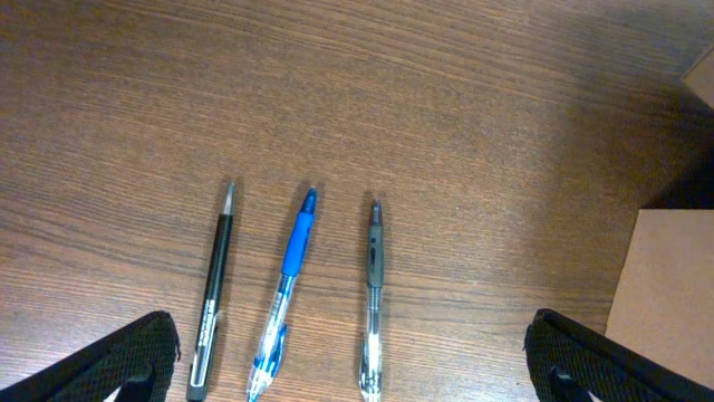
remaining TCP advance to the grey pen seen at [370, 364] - 9.3 centimeters
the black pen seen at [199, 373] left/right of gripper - left
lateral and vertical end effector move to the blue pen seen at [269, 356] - 5.5 centimeters left and 11.5 centimeters down
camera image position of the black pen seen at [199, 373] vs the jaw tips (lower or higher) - lower
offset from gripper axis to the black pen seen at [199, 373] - 9.7 centimeters left and 11.9 centimeters down
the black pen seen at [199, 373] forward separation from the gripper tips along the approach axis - 8.1 centimeters
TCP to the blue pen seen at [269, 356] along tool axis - 9.0 centimeters
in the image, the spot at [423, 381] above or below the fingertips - below
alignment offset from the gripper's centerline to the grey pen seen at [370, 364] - 0.9 centimeters right and 12.5 centimeters down
